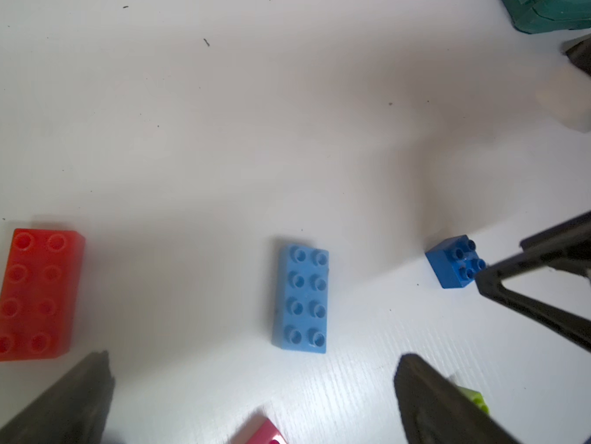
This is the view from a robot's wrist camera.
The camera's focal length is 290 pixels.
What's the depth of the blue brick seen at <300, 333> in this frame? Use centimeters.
Approximately 18.5 cm.

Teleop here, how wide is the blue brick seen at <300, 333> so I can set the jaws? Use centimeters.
Approximately 3.5 cm.

